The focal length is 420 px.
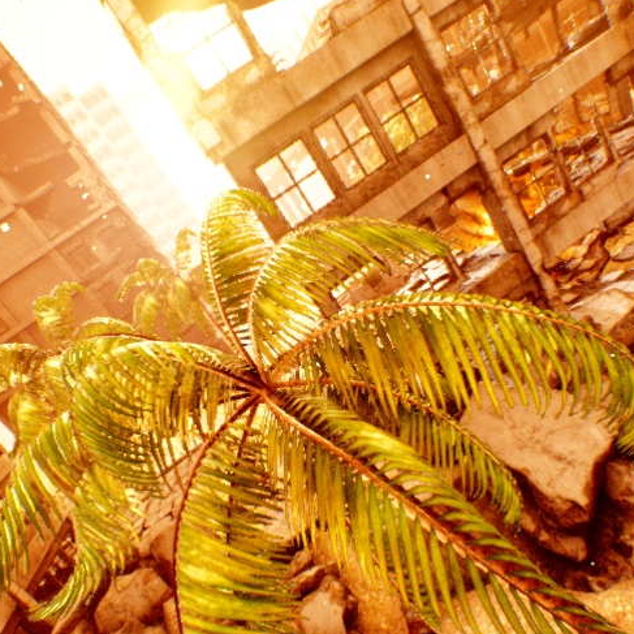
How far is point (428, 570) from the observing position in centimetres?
255

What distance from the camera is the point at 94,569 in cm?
483

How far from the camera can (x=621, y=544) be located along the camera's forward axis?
23.4 ft

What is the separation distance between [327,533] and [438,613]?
9554 mm

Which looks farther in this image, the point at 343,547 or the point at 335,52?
the point at 335,52

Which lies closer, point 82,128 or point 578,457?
point 578,457

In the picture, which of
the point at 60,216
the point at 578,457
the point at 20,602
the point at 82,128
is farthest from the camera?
the point at 82,128

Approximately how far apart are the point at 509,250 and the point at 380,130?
4.33 m

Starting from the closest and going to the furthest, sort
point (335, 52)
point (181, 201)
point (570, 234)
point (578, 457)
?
1. point (578, 457)
2. point (335, 52)
3. point (570, 234)
4. point (181, 201)

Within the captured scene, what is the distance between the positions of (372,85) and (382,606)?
11.3 meters

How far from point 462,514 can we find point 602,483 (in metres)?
6.96

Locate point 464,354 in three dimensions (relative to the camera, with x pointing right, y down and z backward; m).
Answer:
(1.21, 0.33, -3.50)

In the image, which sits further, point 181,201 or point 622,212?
point 181,201

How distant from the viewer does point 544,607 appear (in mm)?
2297

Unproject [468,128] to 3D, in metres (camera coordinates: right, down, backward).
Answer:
(3.27, -4.07, -9.70)

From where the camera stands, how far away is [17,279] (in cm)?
2723

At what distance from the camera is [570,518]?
279 inches

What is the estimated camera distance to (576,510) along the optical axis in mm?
7121

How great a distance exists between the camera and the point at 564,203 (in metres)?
10.7

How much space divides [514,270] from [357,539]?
30.1 feet

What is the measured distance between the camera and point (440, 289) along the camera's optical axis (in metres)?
10.1

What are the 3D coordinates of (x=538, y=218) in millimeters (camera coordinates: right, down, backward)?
(5300, -2321, -10588)

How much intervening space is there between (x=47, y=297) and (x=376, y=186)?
1146 cm
